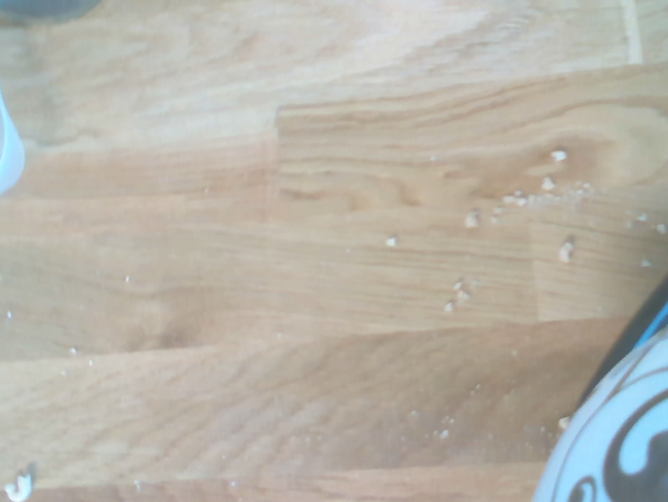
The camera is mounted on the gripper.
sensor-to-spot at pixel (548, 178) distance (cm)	33
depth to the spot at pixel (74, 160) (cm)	37
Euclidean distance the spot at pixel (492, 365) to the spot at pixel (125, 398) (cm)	15
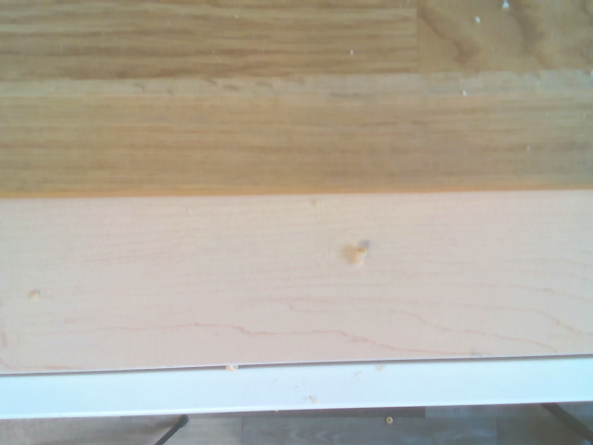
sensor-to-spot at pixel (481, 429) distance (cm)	83
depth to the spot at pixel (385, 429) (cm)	83
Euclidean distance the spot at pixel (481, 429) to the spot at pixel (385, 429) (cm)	14
